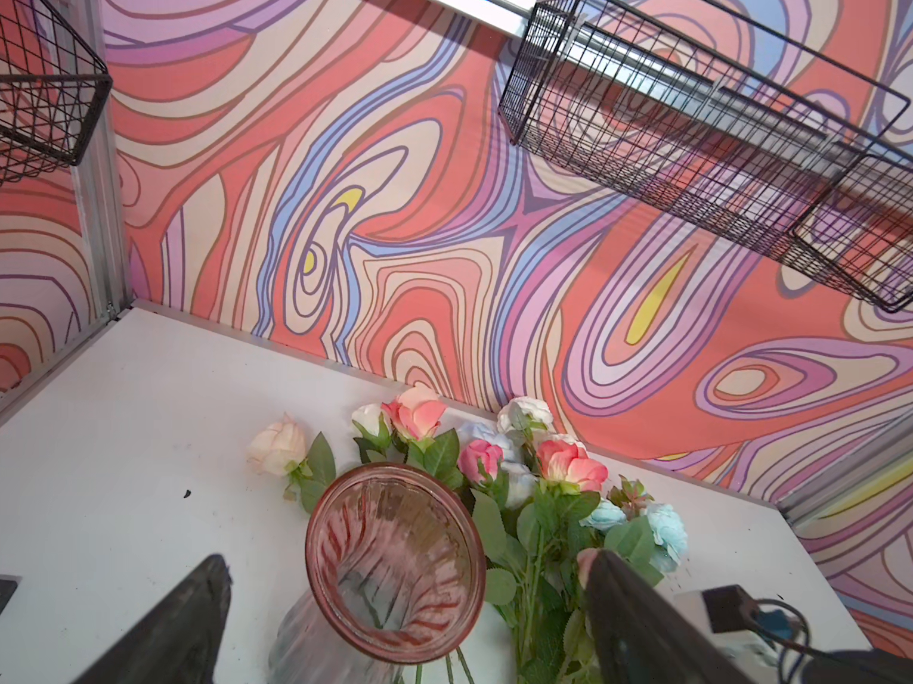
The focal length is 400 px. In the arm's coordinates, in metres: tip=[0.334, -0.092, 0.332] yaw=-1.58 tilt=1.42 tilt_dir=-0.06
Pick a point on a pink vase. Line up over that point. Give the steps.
Pink vase: pixel (318, 669)
Spot straight below the gripper: below the picture
Error right in the picture ≈ 0.020 m
Error up in the picture ≈ 0.050 m
Picture right, in the arm's axes = (cos(yaw), sin(yaw)) = (cos(-1.58), sin(-1.58)) = (-0.009, -1.000)
Picture up, in the arm's axes = (-sin(yaw), cos(yaw)) = (1.000, -0.009)
Move = error right · picture right + error up · picture up = 0.020 · (-0.009, -1.000) + 0.050 · (1.000, -0.009) = (0.050, -0.020) m
Goal = tip + move = (0.334, -0.092) + (0.050, -0.020) = (0.384, -0.112) m
Length of the move = √(0.050² + (-0.020)²) = 0.054 m
Already lined up (within 0.02 m)? 0.054 ≥ 0.02, so no
